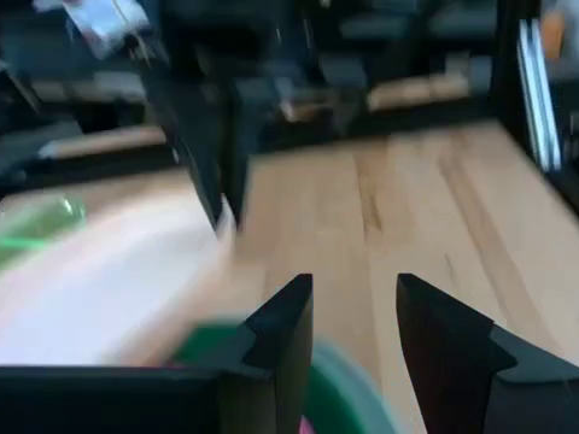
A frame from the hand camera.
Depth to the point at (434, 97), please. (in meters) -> 0.537 m
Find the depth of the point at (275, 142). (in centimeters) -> 53.7 cm
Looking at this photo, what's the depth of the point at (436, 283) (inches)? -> 12.2 in
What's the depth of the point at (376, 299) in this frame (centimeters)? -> 31.2 cm
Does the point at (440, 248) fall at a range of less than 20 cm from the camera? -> no
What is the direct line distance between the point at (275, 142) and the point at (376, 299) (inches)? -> 11.6 in
